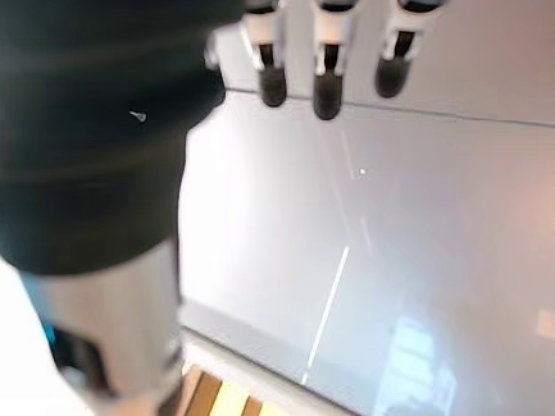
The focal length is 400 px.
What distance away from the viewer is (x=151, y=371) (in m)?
0.078

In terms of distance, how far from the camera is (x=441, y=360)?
404 mm

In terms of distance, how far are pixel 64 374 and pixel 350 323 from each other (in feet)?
1.330

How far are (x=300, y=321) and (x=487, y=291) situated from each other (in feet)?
0.647

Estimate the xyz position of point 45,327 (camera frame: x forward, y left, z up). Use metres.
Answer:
(0.069, 0.040, -0.020)

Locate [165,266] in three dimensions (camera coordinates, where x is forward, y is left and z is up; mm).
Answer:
(73, 20, -11)

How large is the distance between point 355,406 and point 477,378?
120mm

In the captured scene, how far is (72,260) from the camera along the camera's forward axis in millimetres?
62

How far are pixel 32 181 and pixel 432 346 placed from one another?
427 millimetres

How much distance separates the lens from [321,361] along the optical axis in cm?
44.3

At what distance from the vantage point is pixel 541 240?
40.7cm

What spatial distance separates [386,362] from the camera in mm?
421

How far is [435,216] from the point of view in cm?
45.2

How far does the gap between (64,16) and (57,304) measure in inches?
1.73

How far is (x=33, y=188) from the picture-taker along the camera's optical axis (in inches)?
2.22

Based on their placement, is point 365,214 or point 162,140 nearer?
point 162,140

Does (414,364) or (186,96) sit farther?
(414,364)

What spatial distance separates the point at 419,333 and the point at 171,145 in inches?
16.34

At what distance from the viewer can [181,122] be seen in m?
0.062

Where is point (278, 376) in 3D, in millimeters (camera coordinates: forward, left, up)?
(444, -1, -184)

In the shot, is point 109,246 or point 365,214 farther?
point 365,214
